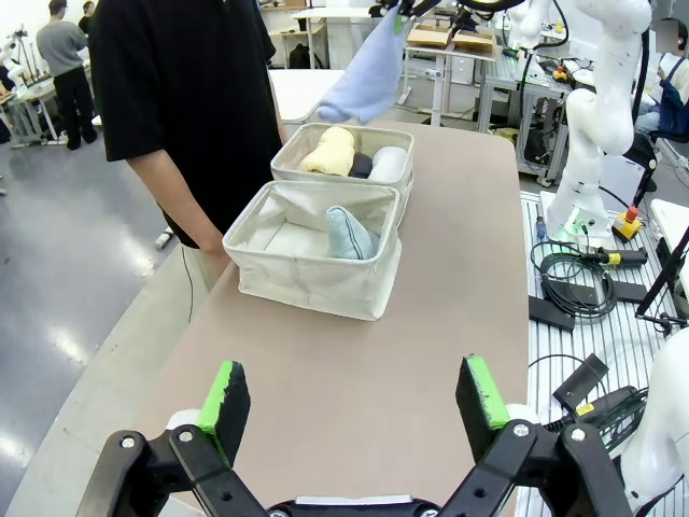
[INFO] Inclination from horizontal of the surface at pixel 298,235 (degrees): 0
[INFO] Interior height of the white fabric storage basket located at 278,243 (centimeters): 12.4
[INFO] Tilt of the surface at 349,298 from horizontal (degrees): 89
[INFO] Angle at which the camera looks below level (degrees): 44
